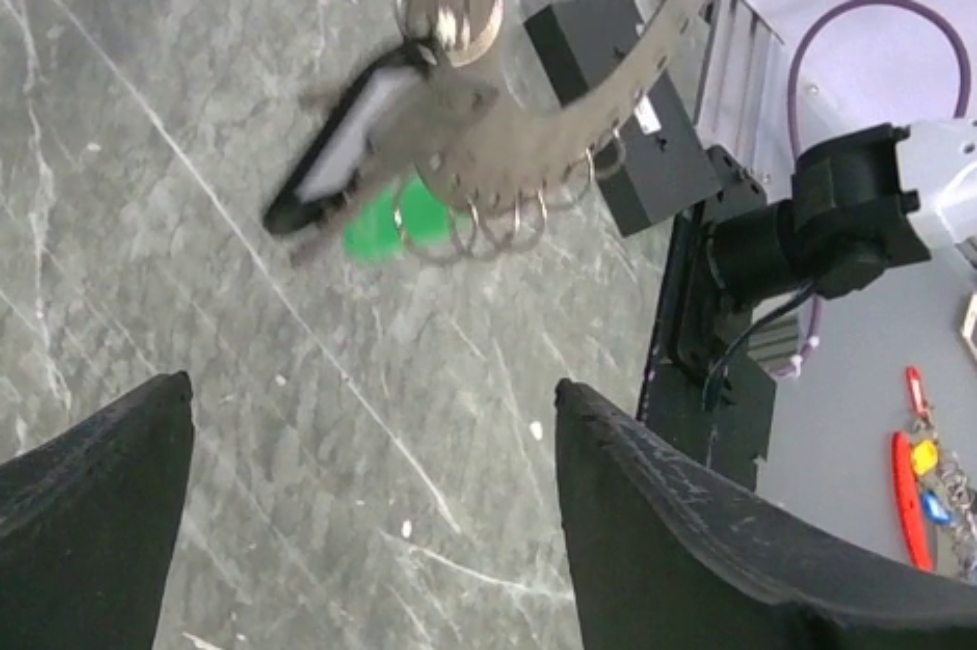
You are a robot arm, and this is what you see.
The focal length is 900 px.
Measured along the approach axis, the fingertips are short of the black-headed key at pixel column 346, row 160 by three centimetres.
